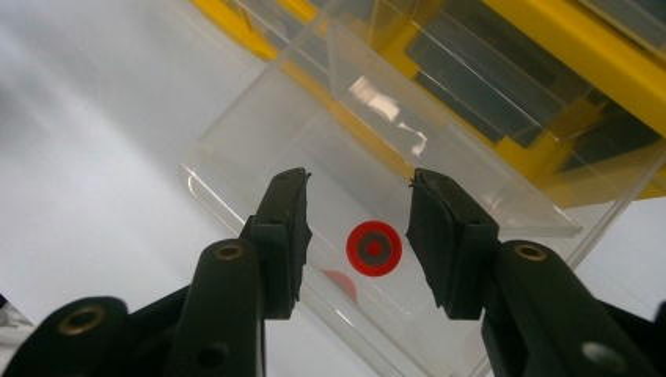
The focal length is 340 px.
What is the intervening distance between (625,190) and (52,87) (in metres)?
0.43

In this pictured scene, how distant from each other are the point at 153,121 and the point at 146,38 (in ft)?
0.28

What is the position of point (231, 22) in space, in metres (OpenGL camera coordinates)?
(-0.090, 0.150, -0.305)

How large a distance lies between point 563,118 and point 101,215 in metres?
0.36

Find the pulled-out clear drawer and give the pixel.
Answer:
[314,181]

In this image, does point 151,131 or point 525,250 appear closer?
point 525,250

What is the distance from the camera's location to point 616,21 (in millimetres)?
95

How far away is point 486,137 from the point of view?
194mm

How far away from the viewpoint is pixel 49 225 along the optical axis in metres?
0.30

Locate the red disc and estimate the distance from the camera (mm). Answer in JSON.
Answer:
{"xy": [374, 248], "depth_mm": 178}

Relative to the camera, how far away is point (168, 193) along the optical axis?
12.07 inches

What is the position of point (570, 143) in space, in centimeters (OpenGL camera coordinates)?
(12.5, 2.4, -17.6)

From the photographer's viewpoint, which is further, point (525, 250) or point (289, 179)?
point (289, 179)

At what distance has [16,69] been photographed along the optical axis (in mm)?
323

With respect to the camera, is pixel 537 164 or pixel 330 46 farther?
pixel 537 164

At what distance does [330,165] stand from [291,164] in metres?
0.04

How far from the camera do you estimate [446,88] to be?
0.20m

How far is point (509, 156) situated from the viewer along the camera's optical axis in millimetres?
192

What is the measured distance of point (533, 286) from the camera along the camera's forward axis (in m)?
0.06
